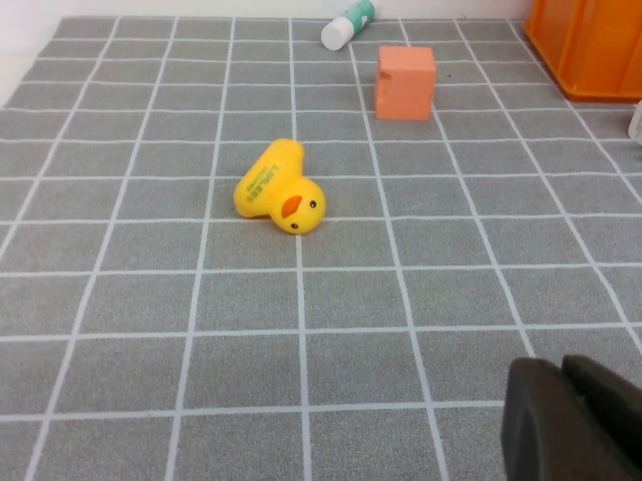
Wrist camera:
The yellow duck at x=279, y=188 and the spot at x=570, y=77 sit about 10.0 inches from each other.
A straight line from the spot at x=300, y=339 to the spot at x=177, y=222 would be 4.1 inches long.
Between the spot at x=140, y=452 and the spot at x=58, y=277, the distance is 4.3 inches.
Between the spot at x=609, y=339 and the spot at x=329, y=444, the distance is 5.3 inches.
